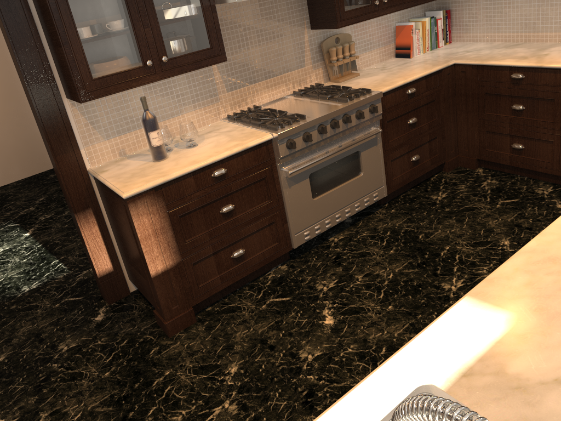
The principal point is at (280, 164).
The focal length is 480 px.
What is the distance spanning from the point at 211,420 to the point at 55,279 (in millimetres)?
1947

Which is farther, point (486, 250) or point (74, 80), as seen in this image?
point (486, 250)

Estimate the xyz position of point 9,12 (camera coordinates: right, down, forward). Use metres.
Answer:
(-1.40, -0.78, 2.49)

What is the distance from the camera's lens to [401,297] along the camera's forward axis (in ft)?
8.88

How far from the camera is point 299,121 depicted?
2978 millimetres

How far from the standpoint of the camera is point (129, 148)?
9.90 ft

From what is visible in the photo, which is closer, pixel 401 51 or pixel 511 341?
pixel 511 341

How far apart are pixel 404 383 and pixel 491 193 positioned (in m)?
2.86

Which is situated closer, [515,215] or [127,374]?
[127,374]

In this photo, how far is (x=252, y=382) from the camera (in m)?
2.33

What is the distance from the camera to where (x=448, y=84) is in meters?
3.83

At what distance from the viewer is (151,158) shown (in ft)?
9.38

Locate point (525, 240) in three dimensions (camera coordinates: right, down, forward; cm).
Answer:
(151, 47, 299)

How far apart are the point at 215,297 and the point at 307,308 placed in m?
0.59

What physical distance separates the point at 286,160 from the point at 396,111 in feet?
3.47

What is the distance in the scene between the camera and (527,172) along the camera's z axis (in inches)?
147

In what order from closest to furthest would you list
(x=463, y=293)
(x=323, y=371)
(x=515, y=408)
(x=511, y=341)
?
1. (x=515, y=408)
2. (x=511, y=341)
3. (x=323, y=371)
4. (x=463, y=293)

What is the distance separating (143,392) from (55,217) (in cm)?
277

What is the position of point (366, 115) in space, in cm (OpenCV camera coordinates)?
(59, -33, 328)

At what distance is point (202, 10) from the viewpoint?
2807 millimetres

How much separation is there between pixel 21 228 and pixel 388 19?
3837 mm

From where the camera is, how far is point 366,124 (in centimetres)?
330

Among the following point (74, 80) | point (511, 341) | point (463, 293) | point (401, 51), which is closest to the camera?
point (511, 341)
